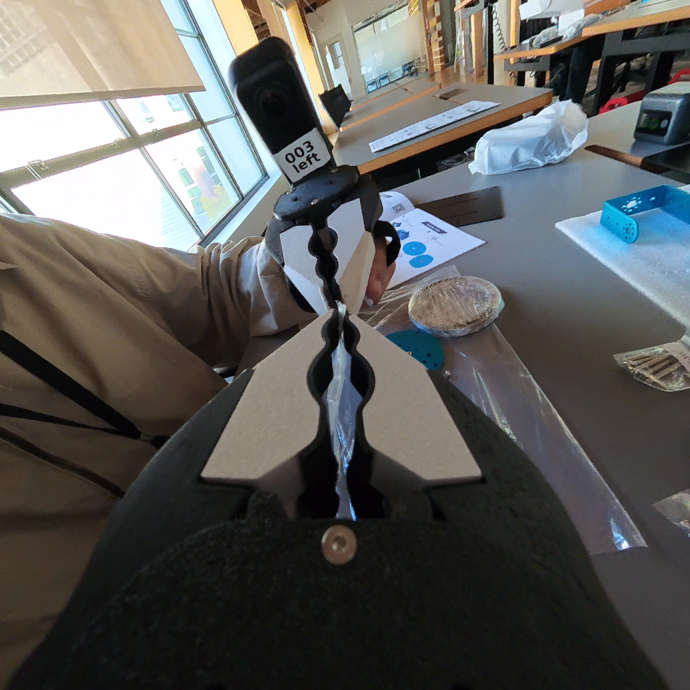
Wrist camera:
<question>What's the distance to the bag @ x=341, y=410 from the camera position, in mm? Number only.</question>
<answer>281</answer>
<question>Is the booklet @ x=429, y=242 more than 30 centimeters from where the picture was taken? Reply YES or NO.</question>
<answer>YES</answer>
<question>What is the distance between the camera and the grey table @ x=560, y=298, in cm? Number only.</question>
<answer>28.6</answer>
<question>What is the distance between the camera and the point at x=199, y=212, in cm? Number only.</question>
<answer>289.0</answer>
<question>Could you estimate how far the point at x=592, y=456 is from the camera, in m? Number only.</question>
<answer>0.184</answer>
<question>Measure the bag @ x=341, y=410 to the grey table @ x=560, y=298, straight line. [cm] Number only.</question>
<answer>24.2</answer>
